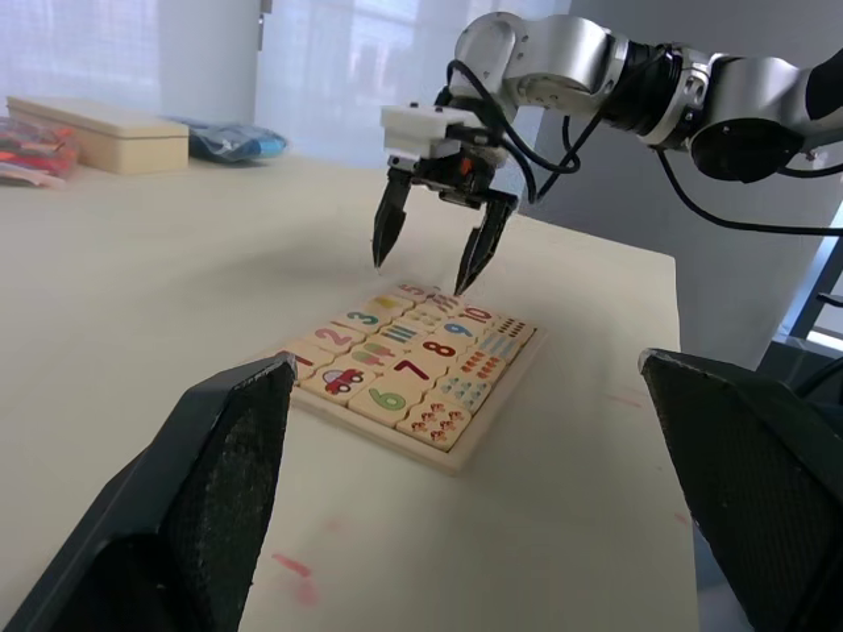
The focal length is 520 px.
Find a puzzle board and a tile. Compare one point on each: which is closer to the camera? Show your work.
Puzzle board: pixel (414, 369), depth: about 30.1 cm
Tile: pixel (437, 421), depth: about 25.8 cm
Comparison: 25.8 < 30.1
Closer: tile
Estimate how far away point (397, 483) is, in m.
0.217
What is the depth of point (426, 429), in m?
0.250
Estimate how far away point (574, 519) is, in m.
0.218
